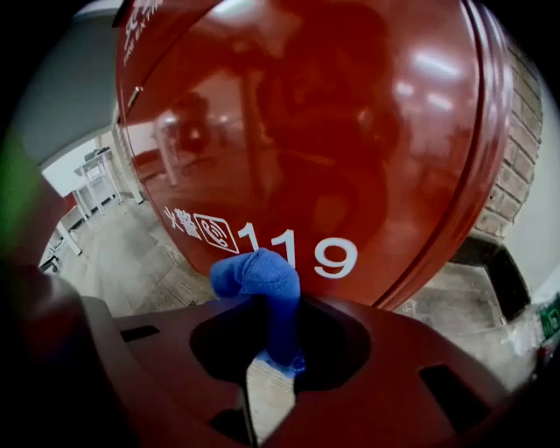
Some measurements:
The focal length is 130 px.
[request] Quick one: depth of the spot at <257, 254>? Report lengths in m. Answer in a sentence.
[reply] The distance from the camera to the spot at <257, 254> is 0.10 m.
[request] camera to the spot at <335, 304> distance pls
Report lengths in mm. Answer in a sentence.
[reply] The distance between the lens and the spot at <335, 304> is 75 mm.
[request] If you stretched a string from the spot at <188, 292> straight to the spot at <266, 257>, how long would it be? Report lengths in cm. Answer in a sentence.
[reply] The spot at <188, 292> and the spot at <266, 257> sit about 28 cm from each other.
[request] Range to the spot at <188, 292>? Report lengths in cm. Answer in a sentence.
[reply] Seen from the camera, the spot at <188, 292> lies at a depth of 24 cm.
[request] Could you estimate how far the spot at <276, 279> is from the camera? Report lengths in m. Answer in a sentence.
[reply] The range from the camera to the spot at <276, 279> is 0.09 m.
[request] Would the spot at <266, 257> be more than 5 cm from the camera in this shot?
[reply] Yes
